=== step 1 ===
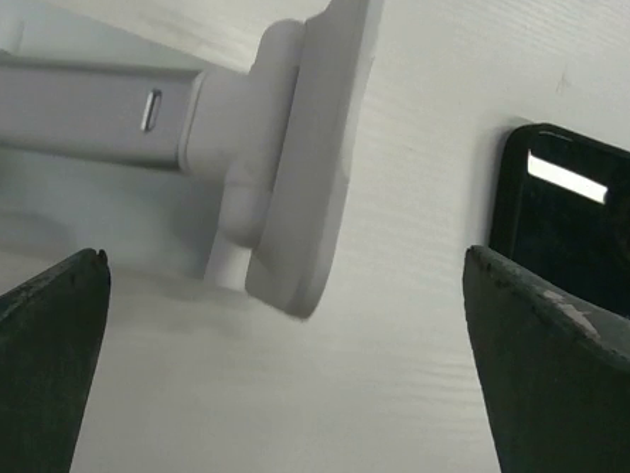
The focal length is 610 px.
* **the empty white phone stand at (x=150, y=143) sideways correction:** Left by 2.6cm.
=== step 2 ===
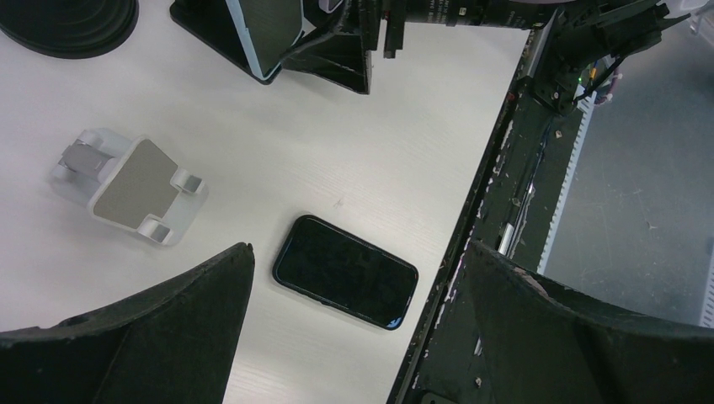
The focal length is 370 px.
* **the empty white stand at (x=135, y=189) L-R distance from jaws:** Left by 16.2cm.
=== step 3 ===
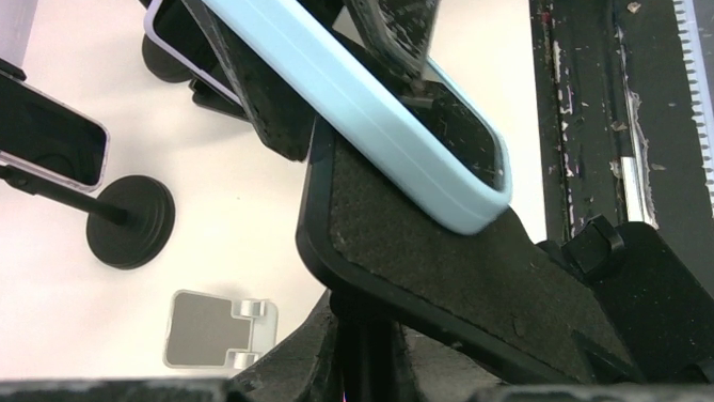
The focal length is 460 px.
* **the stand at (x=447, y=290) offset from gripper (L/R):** Right by 1.6cm.
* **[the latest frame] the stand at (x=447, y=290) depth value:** 8.8cm.
